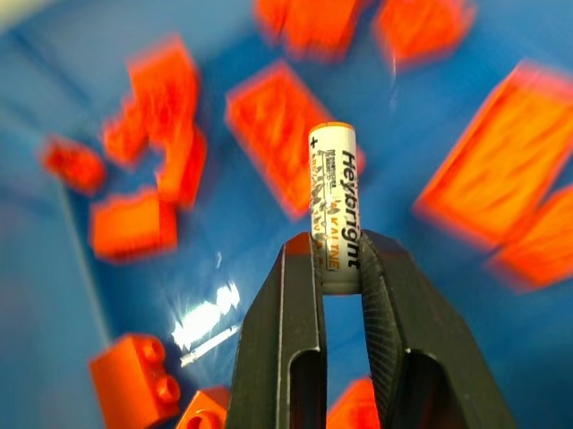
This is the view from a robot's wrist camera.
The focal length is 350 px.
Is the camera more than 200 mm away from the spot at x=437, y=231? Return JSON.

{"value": false}

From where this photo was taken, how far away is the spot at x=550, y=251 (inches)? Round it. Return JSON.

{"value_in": 5}

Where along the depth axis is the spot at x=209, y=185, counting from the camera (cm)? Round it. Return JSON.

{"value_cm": 17}

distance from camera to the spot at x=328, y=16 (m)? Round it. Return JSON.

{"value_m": 0.18}

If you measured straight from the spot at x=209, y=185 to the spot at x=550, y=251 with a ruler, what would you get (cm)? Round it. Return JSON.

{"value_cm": 14}

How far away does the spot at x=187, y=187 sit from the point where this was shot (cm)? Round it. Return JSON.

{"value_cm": 17}

